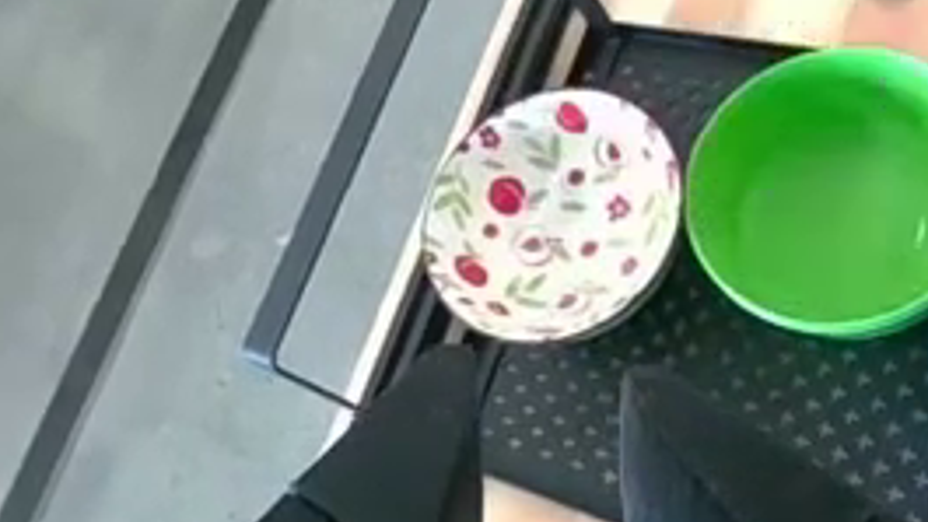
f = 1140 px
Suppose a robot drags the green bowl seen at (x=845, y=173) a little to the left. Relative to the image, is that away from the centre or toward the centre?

toward the centre

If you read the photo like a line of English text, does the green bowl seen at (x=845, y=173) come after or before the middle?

after

